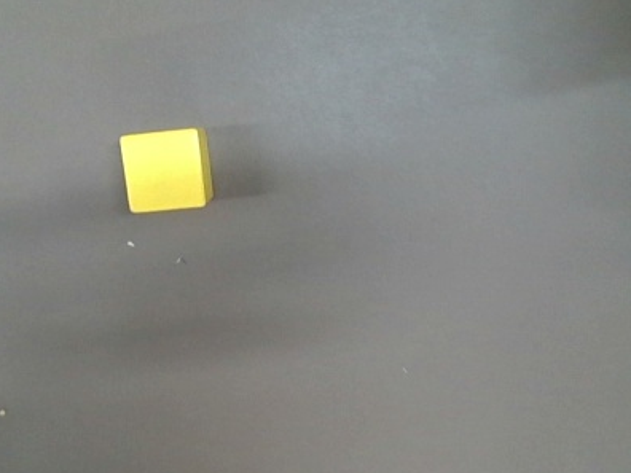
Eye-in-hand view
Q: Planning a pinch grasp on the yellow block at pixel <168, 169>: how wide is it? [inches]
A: approximately 2.1 in
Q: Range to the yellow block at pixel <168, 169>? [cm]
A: approximately 38.8 cm
